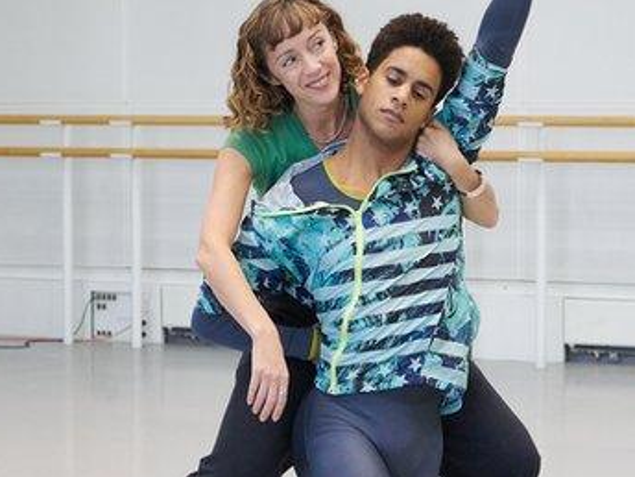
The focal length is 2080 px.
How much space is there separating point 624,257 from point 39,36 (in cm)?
297

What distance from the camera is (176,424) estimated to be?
21.6ft

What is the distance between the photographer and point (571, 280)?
28.1 feet

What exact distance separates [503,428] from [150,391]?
13.1 feet

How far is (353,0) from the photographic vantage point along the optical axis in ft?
29.1

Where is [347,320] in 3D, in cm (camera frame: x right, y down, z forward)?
(5, 13, 341)

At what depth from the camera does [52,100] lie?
9.61m

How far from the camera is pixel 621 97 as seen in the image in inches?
331

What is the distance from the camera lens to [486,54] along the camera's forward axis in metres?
3.35

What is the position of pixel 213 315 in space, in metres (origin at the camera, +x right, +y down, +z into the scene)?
(-0.18, 0.13, 3.54)

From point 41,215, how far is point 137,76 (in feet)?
2.73

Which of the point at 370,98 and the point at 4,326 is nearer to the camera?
the point at 370,98

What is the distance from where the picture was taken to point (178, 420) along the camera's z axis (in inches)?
263

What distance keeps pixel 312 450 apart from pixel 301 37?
0.68 m

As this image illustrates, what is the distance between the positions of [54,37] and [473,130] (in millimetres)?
6399

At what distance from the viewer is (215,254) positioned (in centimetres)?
340

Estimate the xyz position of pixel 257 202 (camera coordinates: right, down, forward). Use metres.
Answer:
(-0.10, -0.06, 3.54)

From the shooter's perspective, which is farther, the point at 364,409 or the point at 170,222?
the point at 170,222

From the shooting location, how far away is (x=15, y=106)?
31.8 ft

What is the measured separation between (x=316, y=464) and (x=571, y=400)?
3.88 meters

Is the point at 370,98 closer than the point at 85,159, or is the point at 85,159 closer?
the point at 370,98
